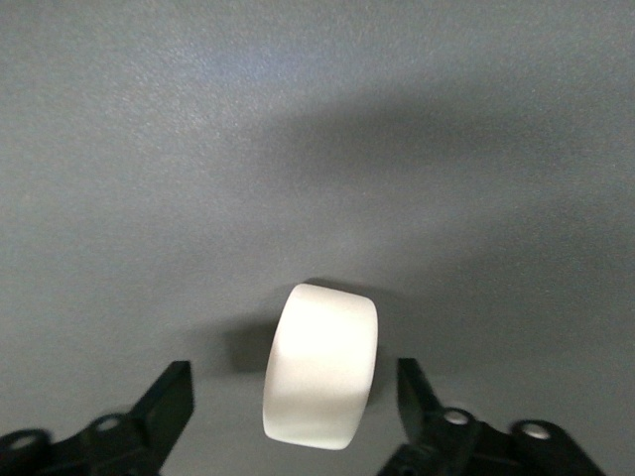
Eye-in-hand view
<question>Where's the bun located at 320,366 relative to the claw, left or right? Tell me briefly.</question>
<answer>Relative to the end effector, the bun located at 320,366 falls on the right.</answer>
